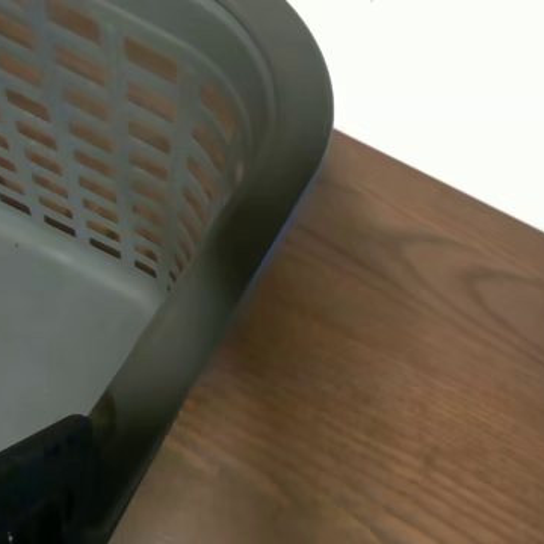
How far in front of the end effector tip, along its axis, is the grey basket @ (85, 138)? 194mm more.
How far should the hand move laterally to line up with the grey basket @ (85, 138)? Looks like 128mm left.
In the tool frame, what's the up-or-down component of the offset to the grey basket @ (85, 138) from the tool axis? 22mm up relative to the gripper axis.
